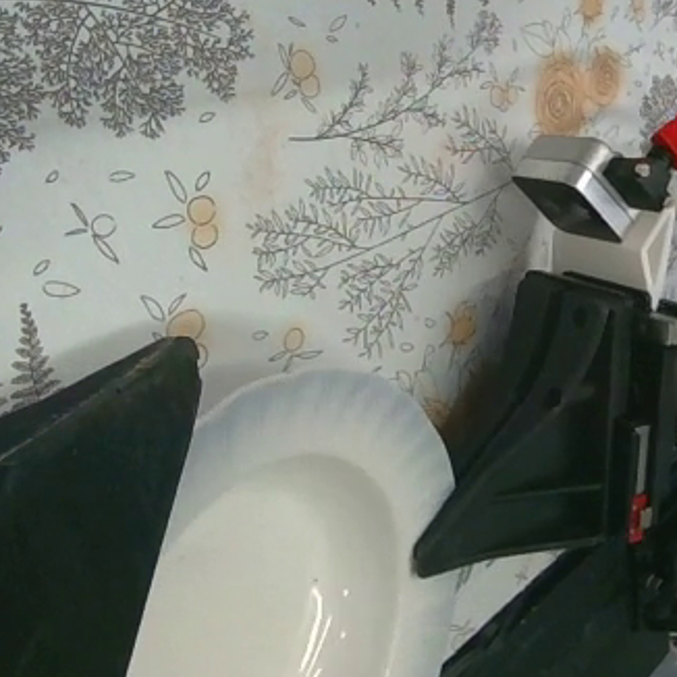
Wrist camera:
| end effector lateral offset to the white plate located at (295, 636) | Left: 5.1 cm |
